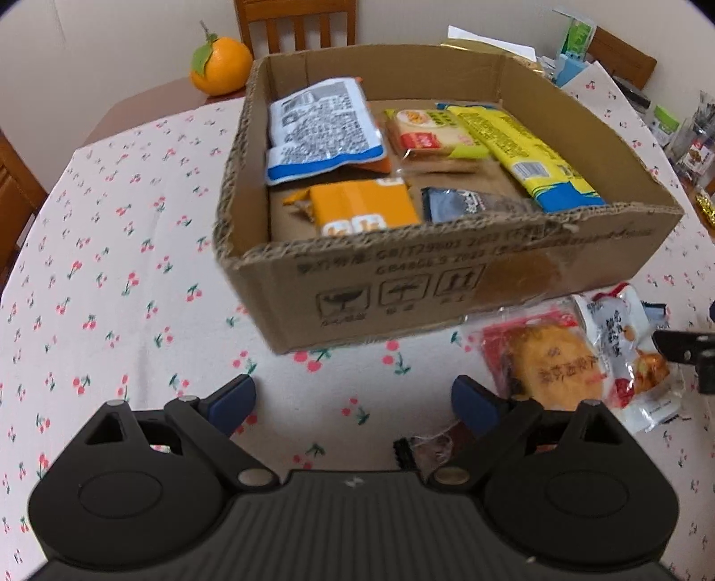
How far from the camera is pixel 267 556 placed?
0.04m

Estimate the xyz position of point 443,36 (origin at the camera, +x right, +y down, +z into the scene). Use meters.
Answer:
(0.331, -0.977, 0.916)

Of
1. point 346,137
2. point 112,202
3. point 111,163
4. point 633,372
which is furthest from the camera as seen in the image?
point 111,163

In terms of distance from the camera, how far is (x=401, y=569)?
0.122 feet

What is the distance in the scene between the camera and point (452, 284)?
0.14m

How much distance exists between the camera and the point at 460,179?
0.21 m

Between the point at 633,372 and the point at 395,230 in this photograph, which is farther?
the point at 633,372

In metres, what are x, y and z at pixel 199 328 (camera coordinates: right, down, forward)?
(-0.087, 0.016, 0.173)

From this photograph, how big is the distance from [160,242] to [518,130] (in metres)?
0.30

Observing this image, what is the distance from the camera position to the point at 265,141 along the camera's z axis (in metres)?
0.21

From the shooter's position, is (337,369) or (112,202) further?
(112,202)

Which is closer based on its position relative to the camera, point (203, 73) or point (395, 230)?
point (395, 230)

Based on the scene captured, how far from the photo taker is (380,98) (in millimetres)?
291

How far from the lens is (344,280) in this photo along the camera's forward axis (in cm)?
11.7

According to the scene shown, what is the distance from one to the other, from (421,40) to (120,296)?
1.27 meters

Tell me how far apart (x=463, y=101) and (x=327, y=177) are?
0.22 metres

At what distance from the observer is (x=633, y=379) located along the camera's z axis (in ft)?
0.45

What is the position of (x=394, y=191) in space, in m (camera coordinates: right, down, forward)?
(0.021, -0.056, 0.165)

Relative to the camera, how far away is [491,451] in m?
0.07

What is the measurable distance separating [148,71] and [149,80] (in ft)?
0.13

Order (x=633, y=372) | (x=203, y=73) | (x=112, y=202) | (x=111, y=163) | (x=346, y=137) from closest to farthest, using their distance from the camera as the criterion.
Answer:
(x=633, y=372) → (x=346, y=137) → (x=112, y=202) → (x=111, y=163) → (x=203, y=73)

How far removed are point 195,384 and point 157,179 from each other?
0.20m

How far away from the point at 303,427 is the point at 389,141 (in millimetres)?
207
